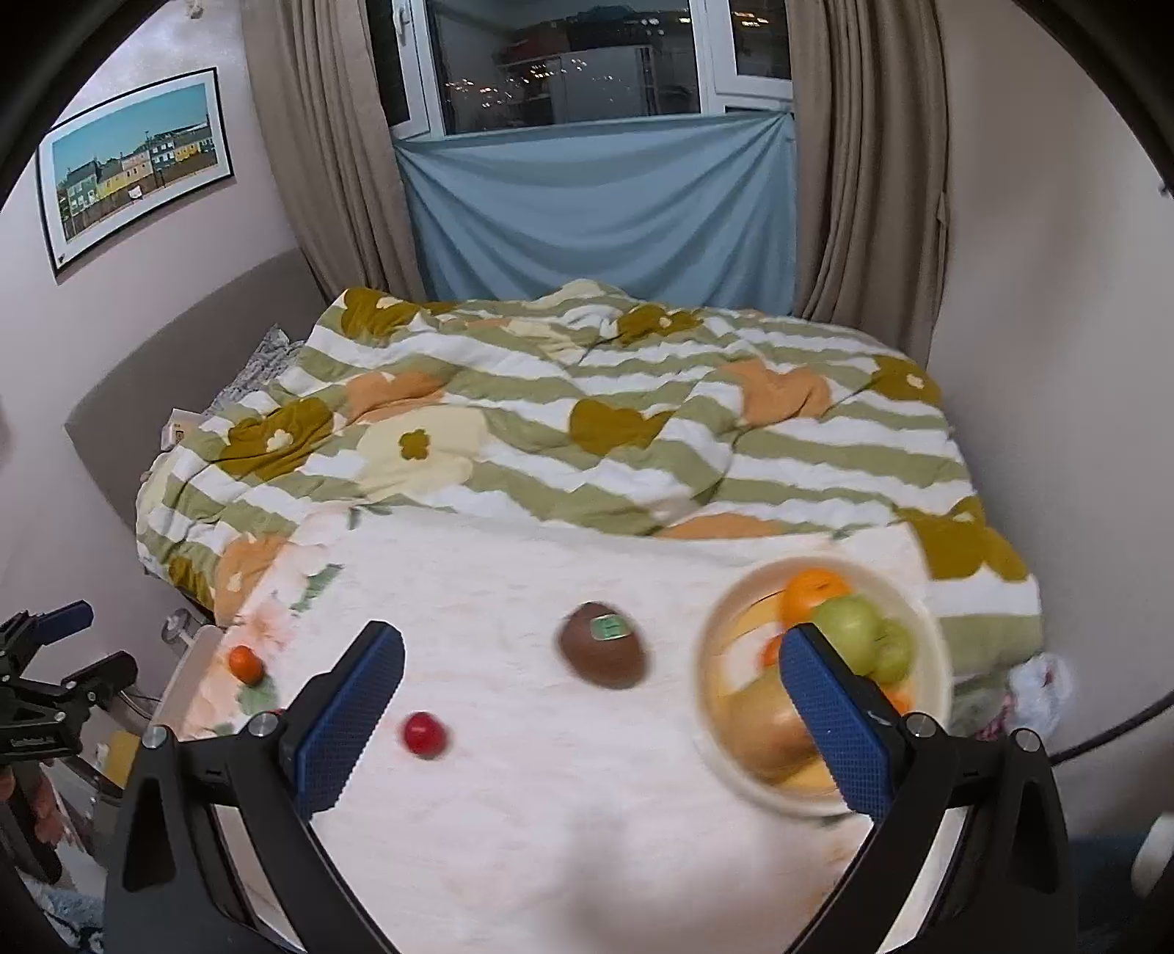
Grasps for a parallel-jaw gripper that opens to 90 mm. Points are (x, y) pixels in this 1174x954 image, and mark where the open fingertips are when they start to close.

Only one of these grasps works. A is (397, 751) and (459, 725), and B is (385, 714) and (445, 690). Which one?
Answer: A

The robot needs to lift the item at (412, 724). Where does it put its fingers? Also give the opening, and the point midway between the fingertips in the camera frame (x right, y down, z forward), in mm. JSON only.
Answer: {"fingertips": [[407, 765], [445, 708]], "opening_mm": 54, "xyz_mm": [-116, 169, 277]}

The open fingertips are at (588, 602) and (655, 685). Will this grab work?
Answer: Yes

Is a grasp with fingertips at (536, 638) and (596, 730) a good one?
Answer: No

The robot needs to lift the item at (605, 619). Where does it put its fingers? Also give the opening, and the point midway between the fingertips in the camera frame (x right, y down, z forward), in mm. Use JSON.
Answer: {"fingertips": [[553, 640], [656, 665]], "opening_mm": 78, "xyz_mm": [11, 108, 311]}

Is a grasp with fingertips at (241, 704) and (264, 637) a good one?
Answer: Yes

